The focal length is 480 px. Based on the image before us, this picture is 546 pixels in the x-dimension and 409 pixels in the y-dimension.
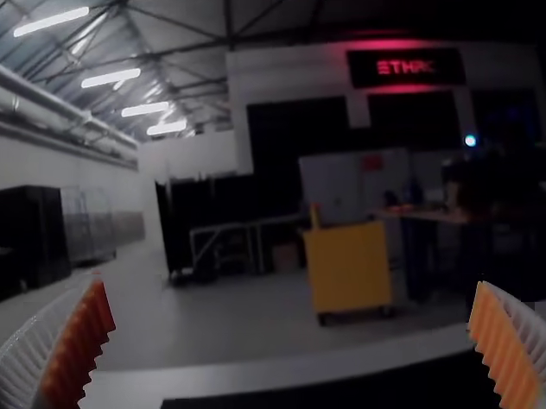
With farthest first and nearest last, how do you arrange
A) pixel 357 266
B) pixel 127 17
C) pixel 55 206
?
pixel 55 206
pixel 127 17
pixel 357 266

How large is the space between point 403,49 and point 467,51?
963 mm

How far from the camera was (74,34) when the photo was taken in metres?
4.885

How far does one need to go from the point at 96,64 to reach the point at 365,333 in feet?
15.936

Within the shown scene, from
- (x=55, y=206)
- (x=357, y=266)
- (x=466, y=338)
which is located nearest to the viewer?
(x=466, y=338)

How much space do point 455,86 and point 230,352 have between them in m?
4.854

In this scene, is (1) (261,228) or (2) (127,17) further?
(1) (261,228)

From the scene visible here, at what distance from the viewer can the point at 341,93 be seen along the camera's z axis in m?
6.451

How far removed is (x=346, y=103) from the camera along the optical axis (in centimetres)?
640.7

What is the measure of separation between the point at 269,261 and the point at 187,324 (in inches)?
95.73

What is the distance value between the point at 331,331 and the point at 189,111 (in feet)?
16.239

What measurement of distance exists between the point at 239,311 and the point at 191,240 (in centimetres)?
229.2

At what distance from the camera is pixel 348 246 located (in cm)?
389.5

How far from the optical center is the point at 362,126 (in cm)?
638.1

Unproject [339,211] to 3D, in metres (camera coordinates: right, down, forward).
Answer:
(0.778, 0.085, 5.533)

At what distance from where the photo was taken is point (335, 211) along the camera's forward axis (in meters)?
5.541

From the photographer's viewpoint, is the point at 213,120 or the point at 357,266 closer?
the point at 357,266

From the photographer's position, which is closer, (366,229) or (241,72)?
(366,229)

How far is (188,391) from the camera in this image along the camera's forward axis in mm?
961

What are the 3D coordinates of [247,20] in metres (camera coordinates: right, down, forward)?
(-0.344, -2.351, 5.663)

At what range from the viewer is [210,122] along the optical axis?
24.415 feet

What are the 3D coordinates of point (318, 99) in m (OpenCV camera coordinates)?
(0.620, -1.455, 6.462)

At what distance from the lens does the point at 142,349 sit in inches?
140.42
